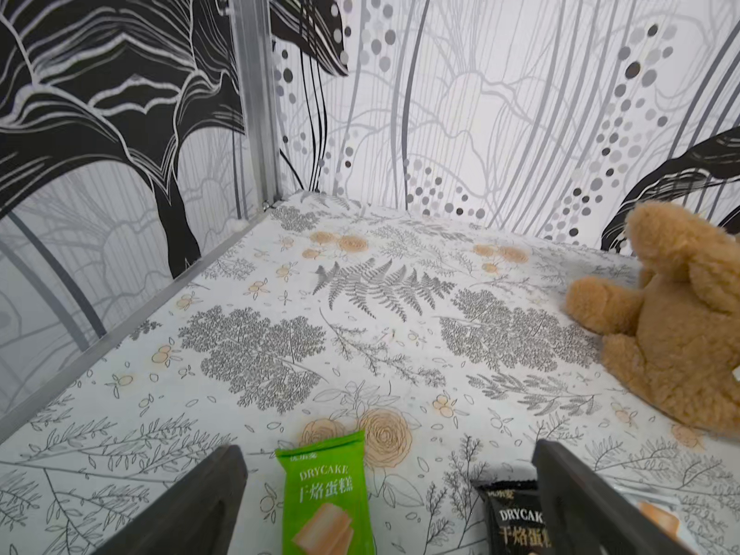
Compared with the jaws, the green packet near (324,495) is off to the left.
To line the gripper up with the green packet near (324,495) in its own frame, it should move 32 mm to the left and 89 mm down.
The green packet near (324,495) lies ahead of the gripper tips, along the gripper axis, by 41 mm.
